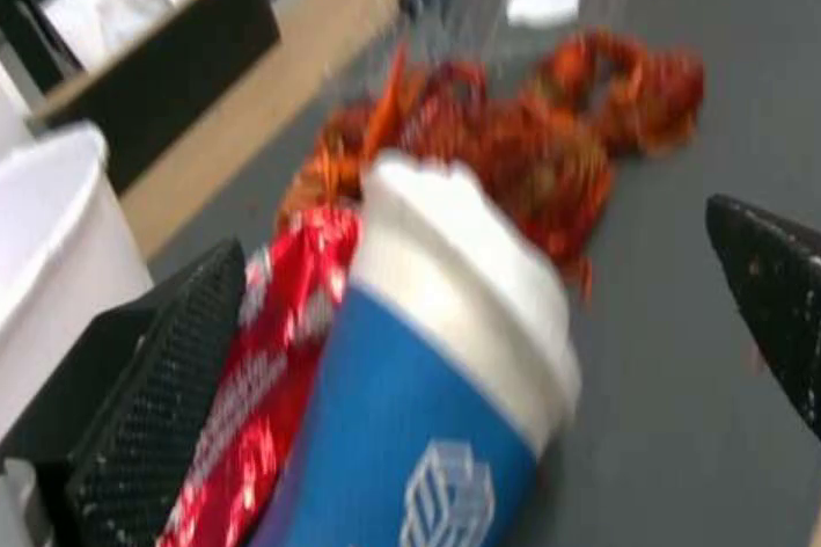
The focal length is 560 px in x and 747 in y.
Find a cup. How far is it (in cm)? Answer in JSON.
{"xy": [446, 386], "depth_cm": 14.3}
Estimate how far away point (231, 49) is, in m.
0.561
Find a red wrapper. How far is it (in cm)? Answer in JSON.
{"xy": [299, 276], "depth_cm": 19.8}
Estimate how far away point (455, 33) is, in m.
0.403
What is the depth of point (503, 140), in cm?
26.2
